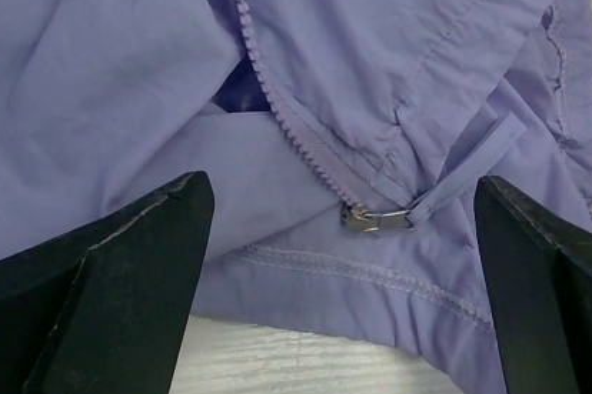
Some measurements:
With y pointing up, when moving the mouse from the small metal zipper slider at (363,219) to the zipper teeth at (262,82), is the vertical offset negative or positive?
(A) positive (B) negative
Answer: (A)
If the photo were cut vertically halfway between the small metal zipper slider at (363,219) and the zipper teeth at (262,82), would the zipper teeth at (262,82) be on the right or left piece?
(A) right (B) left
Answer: (B)
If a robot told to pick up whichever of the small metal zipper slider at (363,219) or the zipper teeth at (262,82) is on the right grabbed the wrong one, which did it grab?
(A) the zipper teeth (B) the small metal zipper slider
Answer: (A)
